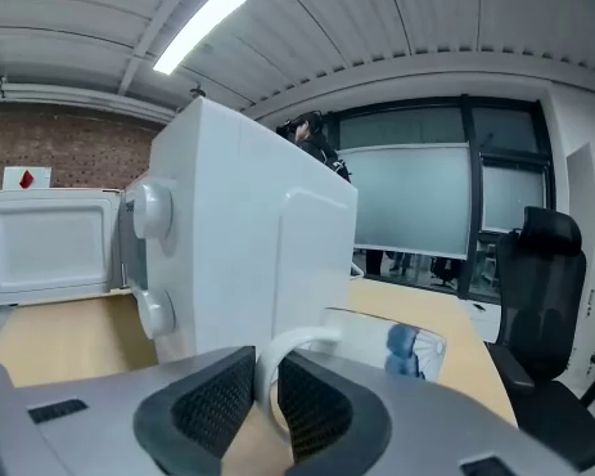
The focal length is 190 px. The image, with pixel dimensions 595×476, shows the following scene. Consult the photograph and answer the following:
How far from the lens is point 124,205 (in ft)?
1.146

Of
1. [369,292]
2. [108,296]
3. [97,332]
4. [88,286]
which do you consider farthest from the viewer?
[369,292]

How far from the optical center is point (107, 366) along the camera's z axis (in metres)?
0.156

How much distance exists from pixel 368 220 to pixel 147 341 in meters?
2.562

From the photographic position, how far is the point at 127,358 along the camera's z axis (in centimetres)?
18.6

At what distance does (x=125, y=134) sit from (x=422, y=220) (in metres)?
4.116

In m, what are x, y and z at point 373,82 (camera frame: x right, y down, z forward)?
(0.946, -1.835, 1.990)

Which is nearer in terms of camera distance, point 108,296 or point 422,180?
point 108,296

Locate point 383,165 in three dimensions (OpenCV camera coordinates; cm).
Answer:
(109.9, -91.8, 236.8)

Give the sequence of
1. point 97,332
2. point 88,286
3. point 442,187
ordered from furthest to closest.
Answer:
point 442,187, point 88,286, point 97,332

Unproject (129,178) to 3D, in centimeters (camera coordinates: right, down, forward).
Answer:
(-239.8, -93.3, 216.8)

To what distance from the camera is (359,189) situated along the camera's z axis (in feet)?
8.355

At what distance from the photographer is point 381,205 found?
94.72 inches

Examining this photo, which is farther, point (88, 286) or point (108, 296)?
point (108, 296)

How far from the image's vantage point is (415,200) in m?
2.180

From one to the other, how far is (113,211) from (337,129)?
9.874 feet

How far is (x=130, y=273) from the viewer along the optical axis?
1.207 ft

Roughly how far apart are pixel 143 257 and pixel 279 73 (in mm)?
2839

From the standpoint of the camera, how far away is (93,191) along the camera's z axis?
0.293m

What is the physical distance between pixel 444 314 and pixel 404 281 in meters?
2.083

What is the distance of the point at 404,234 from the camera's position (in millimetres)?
2259

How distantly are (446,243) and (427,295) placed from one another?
186.0cm

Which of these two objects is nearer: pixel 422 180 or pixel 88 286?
pixel 88 286
